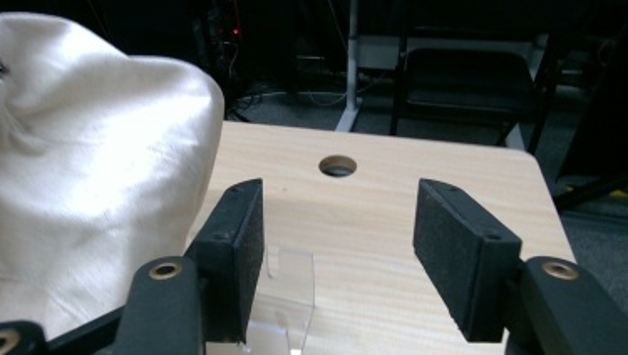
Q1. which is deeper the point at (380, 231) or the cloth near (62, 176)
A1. Measured from the camera, the farther of the point at (380, 231) and the cloth near (62, 176) is the point at (380, 231).

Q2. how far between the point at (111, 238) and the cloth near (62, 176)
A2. Between the point at (111, 238) and the cloth near (62, 176), the distance is 0.038 metres.

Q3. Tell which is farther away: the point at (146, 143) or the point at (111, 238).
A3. Of the two, the point at (146, 143) and the point at (111, 238), the farther is the point at (146, 143).

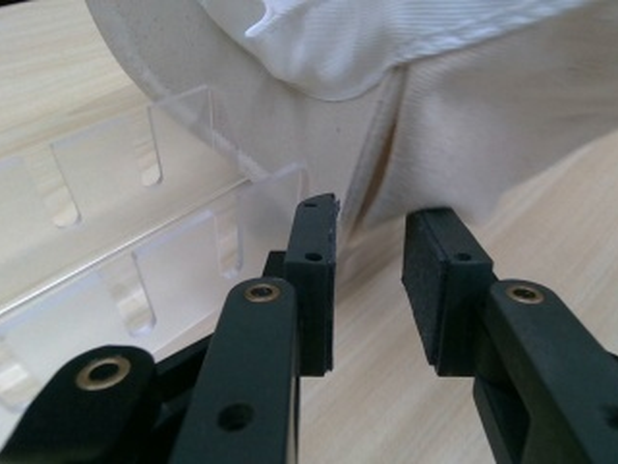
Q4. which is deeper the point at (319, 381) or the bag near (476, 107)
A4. Measured from the camera, the farther of the point at (319, 381) and the bag near (476, 107) is the point at (319, 381).

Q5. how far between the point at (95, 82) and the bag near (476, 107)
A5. Between the point at (95, 82) and the bag near (476, 107), the distance is 0.289 metres.

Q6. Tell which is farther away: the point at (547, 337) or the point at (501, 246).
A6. Of the two, the point at (547, 337) and the point at (501, 246), the farther is the point at (501, 246).

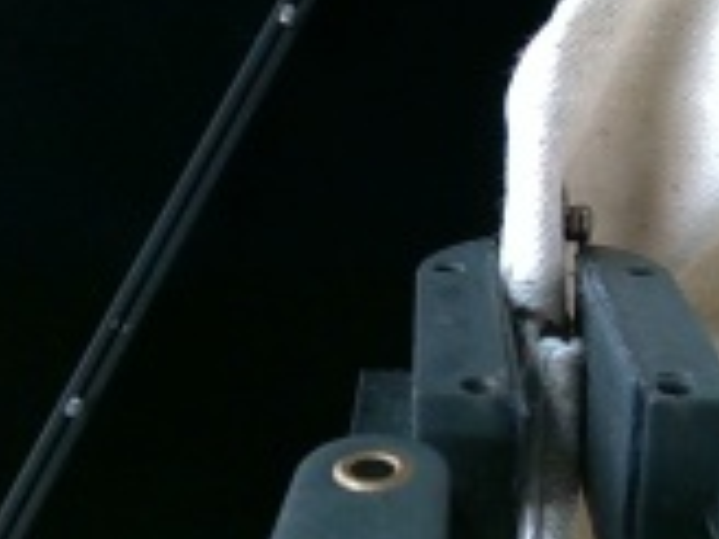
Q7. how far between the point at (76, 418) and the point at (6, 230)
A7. Between the point at (76, 418) and the point at (6, 230), the distance is 0.232 metres.

